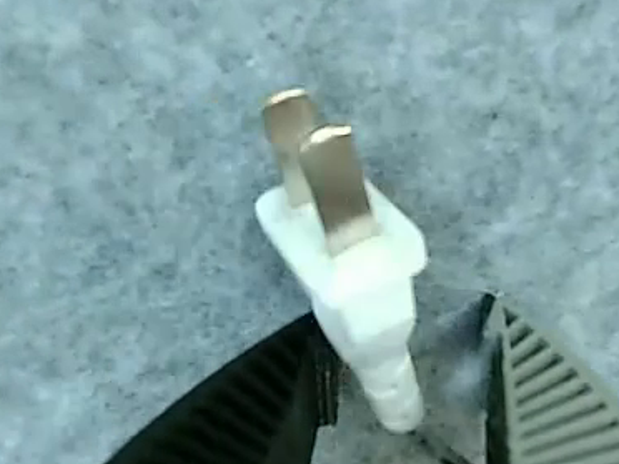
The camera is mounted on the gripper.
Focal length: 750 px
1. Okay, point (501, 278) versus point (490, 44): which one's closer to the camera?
point (490, 44)
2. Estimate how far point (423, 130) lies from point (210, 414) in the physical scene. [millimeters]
around 48 millimeters
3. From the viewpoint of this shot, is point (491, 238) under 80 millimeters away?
no
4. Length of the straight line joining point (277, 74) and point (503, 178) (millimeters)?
around 35 millimeters
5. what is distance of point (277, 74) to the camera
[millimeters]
around 89 millimeters
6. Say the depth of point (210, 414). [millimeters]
around 103 millimeters
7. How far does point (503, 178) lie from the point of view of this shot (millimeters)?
around 101 millimeters
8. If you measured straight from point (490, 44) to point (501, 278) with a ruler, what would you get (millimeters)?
around 39 millimeters
